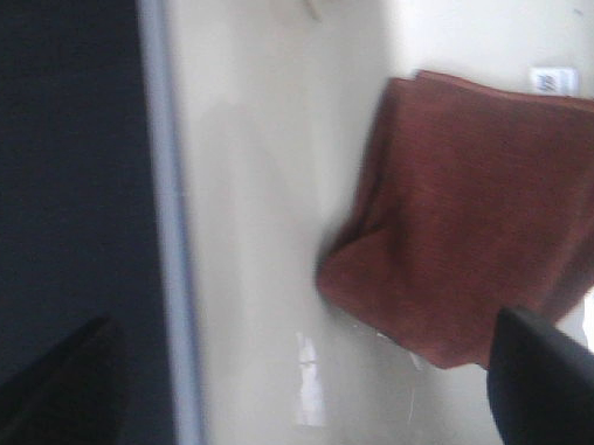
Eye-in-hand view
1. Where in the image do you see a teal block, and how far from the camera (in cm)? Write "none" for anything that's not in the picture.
none
2. Is the surface at (479, 213) out past 27 centimetres from the camera? Return a boolean.
True
3. What distance is there between the folded towel at pixel (490, 218) and the surface at (12, 90)? Tell me briefly. Write "none" for anything that's not in the picture.
Looks like 37 centimetres.
